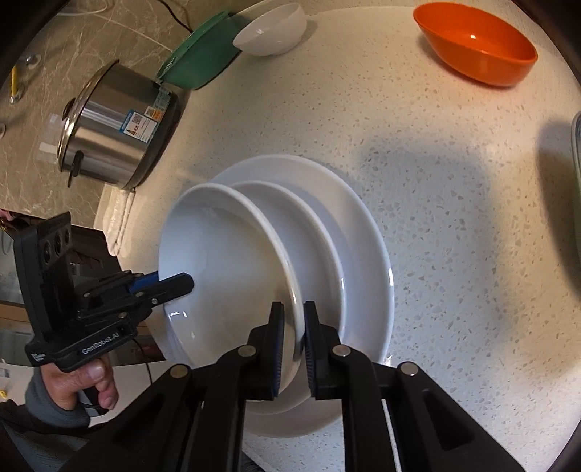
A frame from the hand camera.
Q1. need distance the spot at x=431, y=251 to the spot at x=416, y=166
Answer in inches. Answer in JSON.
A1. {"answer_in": 2.1}

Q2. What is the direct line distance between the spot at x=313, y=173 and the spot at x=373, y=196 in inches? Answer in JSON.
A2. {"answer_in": 1.6}

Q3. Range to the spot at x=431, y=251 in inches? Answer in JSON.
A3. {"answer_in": 4.2}

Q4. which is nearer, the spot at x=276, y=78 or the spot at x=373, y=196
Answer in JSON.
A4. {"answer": "spot at x=373, y=196"}

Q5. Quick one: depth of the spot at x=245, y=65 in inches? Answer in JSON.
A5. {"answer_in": 9.6}

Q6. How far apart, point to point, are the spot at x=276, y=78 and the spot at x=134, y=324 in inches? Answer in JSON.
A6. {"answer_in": 10.7}

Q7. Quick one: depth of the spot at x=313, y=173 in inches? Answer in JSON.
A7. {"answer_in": 5.2}

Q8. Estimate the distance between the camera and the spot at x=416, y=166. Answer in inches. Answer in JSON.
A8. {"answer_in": 4.6}

